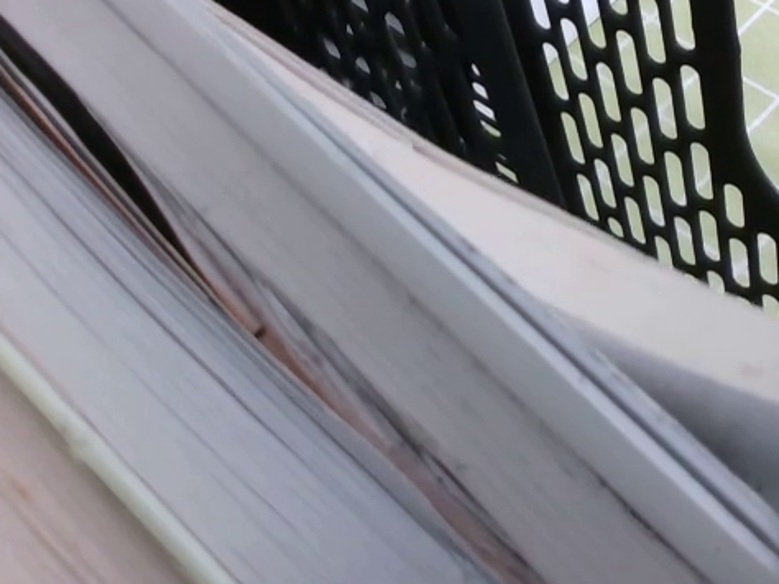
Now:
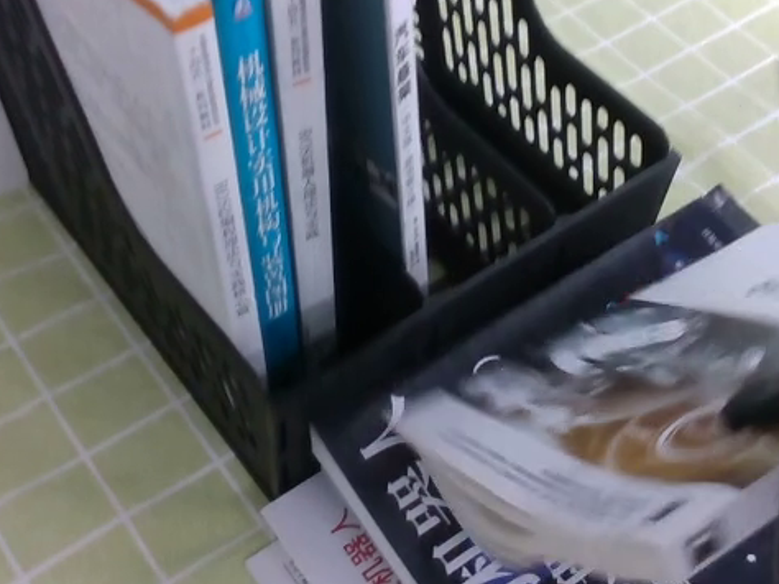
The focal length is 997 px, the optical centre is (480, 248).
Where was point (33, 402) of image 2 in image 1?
out of view
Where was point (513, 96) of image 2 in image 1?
[713, 270]
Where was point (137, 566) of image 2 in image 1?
out of view
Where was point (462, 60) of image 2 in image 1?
[622, 221]
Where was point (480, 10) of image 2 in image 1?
[646, 163]
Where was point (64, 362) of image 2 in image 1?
out of view
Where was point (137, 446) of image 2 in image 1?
out of view
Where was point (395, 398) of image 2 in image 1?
out of view
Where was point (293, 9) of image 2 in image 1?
out of view
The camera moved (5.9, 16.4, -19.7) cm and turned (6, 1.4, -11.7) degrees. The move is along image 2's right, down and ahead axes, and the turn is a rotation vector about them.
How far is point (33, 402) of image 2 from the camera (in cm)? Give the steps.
In image 1: out of view, so can't triangulate
Estimated depth ≈ 50.4 cm
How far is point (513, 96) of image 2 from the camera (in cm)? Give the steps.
In image 1: (713, 270)
Lens distortion: small
Corrected for the turn = (713, 270) rotated by (-6, -1.4, 11.7) degrees = (670, 419)
Parallax in y = 419 - 96 = 323 px
Pixels from centre = 419 - 248 = 171 px
Depth = (focal length · move down - pixels from centre · move ahead) / parallax = (997 · 16.4 - 171 · (-19.7)) / 323 = (16350.8 - (-3368.7)) / 323 = 19719.5 / 323 = 61.1 cm
